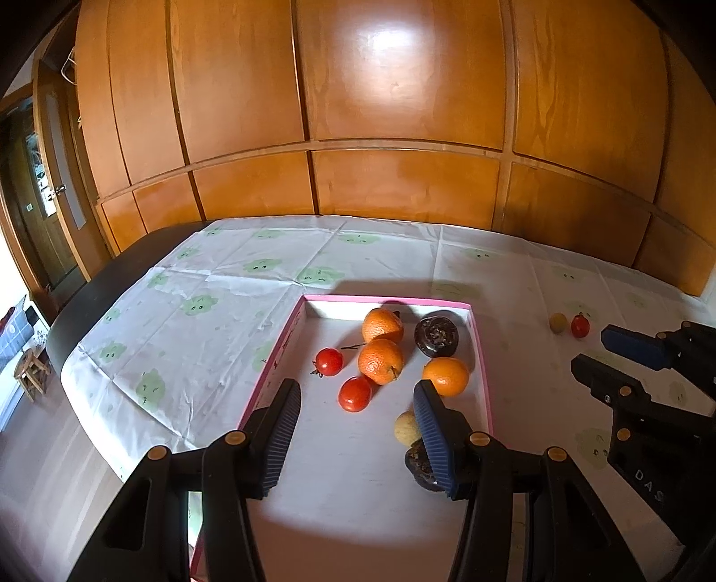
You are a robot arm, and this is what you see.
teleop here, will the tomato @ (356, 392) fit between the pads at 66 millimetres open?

Yep.

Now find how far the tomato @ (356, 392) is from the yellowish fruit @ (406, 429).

50 millimetres.

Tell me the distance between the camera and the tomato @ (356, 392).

212 millimetres.

